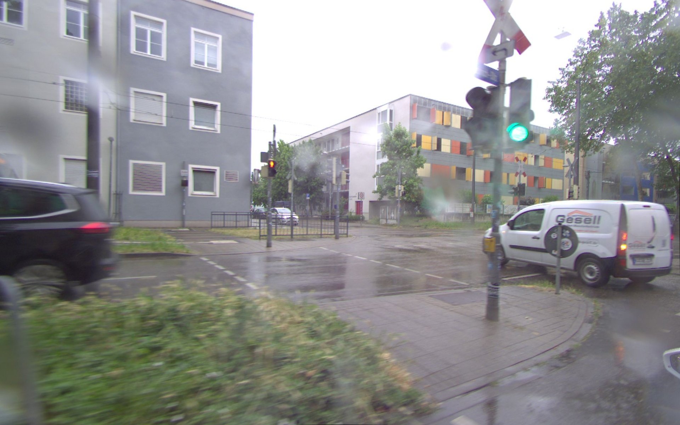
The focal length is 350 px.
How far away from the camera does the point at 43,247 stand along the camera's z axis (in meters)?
4.54

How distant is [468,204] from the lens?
33078 millimetres

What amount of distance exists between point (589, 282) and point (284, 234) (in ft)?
35.9

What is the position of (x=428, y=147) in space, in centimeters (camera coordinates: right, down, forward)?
(898, -688, 3669)

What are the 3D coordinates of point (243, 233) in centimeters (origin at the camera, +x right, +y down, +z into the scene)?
(-425, 77, 1501)

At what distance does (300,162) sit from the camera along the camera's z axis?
44612 millimetres

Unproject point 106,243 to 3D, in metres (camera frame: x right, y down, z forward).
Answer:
(-3.35, 0.39, 4.94)

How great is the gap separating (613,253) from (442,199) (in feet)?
86.5

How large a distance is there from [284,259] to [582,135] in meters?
35.2

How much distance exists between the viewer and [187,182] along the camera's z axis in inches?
816

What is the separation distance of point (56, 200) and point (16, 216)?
44 cm

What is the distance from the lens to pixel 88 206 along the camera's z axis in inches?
193

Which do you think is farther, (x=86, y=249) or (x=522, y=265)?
(x=522, y=265)

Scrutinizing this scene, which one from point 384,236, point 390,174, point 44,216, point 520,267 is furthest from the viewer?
point 390,174

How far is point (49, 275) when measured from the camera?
4.60 meters

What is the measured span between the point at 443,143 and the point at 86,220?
36990 millimetres

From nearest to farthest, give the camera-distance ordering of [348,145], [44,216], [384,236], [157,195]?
[44,216] < [384,236] < [157,195] < [348,145]

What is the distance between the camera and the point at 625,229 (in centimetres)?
688

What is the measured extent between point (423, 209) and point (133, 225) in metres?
28.7

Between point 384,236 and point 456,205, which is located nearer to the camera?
point 384,236

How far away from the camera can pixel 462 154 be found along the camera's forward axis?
39434 millimetres

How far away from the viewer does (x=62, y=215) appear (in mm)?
4706
